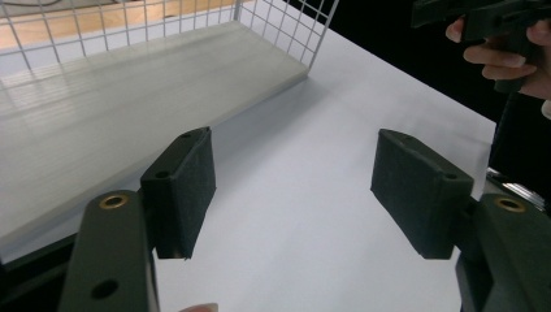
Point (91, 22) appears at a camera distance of 14.8 in.
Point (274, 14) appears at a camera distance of 21.7 in.
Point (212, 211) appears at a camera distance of 9.4 in.
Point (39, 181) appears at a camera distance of 8.0 in.
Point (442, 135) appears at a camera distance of 16.5 in.
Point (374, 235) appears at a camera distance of 10.5 in.
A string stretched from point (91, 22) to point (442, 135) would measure 20.5 in.
